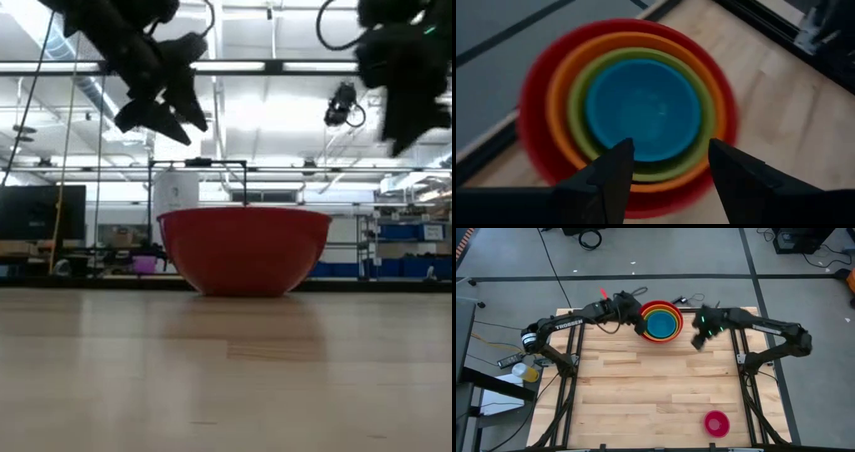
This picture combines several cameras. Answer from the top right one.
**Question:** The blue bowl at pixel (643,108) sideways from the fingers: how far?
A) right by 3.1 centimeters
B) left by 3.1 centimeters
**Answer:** B

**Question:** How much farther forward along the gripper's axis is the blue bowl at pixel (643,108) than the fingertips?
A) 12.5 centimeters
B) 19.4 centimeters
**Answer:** B

